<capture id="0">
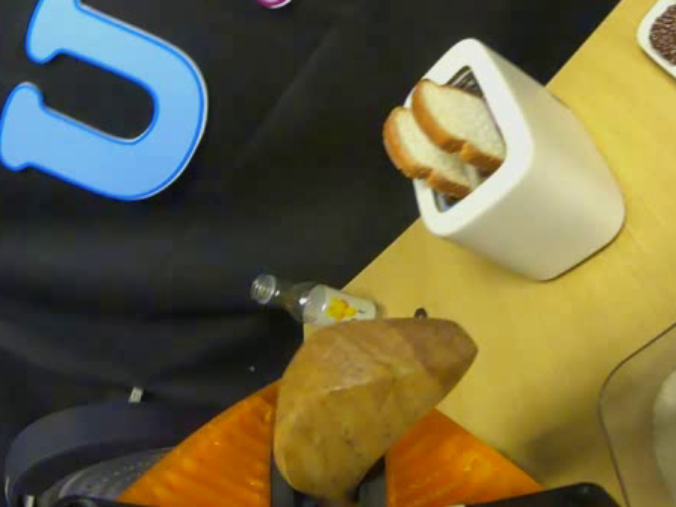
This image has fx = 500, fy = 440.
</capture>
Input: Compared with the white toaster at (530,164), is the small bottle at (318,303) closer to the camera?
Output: no
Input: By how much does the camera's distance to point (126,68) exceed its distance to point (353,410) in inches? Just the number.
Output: 17.3
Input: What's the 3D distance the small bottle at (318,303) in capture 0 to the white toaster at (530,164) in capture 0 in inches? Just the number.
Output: 14.2
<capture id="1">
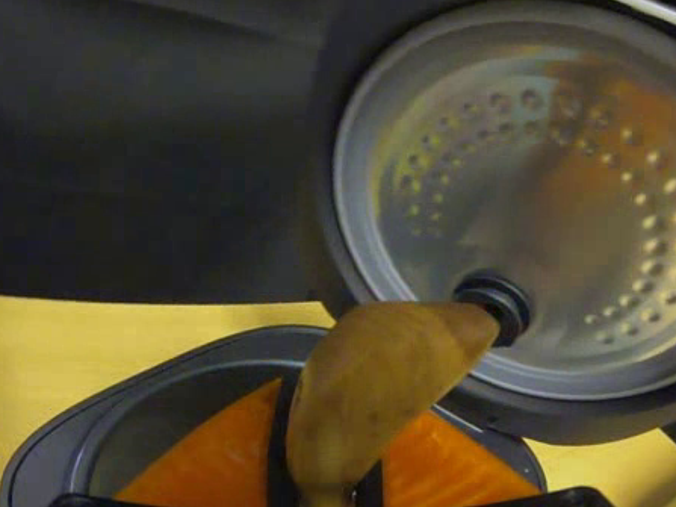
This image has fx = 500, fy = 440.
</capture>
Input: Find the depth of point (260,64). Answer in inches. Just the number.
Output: 32.3
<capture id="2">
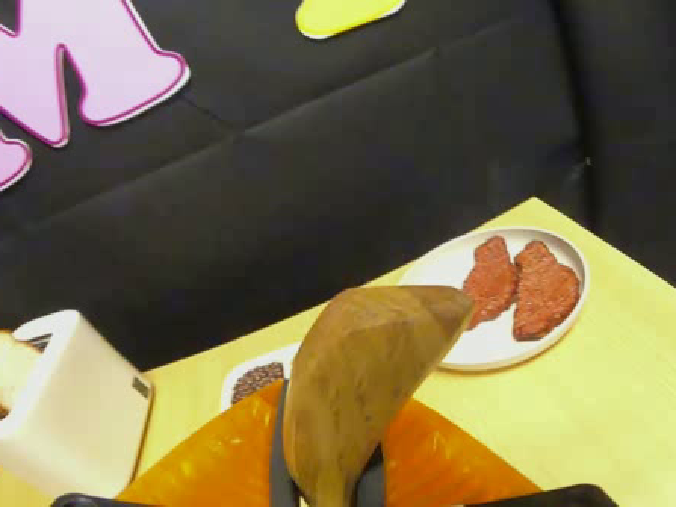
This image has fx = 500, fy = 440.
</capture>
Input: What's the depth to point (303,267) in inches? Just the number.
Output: 28.7
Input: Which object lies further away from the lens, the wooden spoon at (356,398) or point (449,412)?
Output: point (449,412)
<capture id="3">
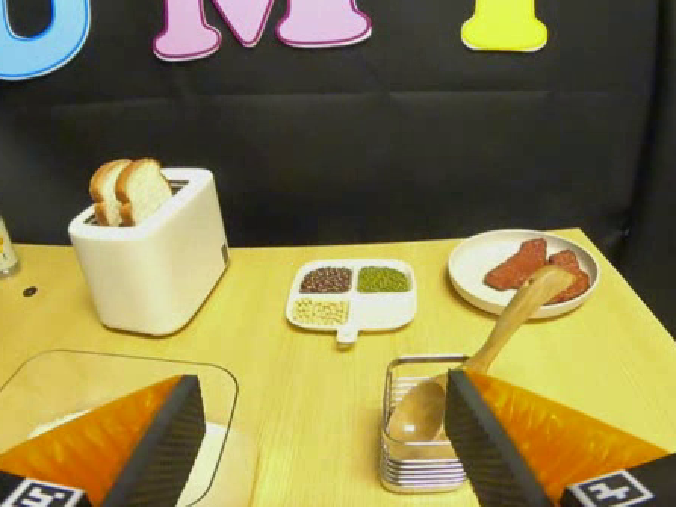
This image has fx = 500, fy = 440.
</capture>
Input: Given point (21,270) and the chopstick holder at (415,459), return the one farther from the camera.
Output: point (21,270)
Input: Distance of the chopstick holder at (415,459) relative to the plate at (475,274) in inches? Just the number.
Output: 14.8
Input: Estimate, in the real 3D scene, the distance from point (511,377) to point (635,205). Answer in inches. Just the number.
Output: 28.2
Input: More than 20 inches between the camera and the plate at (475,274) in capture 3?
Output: yes
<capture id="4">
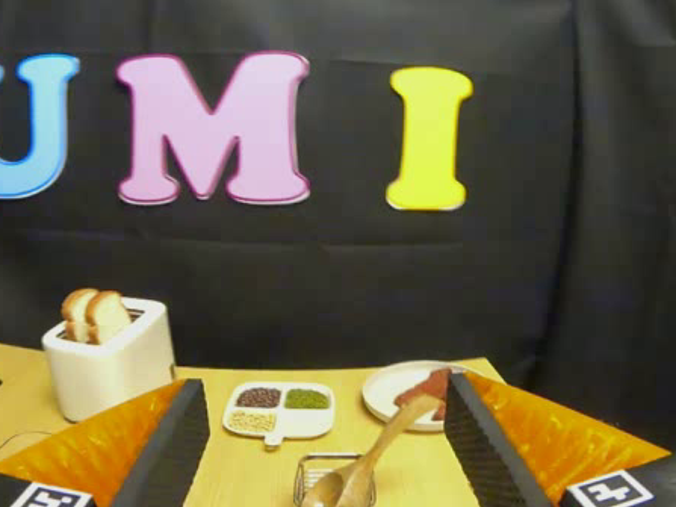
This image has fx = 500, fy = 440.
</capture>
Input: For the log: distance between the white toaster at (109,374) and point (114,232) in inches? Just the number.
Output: 14.7
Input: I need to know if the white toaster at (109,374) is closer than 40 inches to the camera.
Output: yes
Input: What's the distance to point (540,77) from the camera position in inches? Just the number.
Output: 40.1
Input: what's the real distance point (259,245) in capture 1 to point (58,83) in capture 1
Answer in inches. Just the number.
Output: 24.6
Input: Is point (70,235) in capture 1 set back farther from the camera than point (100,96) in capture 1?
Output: yes
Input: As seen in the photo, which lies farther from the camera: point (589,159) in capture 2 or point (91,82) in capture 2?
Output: point (589,159) in capture 2
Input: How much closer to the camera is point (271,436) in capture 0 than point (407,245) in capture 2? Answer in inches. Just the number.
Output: 26.3
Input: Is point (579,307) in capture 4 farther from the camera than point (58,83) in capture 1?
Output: yes
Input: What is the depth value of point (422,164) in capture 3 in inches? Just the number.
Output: 32.9
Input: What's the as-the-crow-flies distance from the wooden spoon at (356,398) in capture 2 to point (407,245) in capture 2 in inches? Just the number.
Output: 27.4
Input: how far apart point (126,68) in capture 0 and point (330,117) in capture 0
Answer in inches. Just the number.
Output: 11.1
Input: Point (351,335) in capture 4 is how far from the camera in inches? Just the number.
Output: 39.9
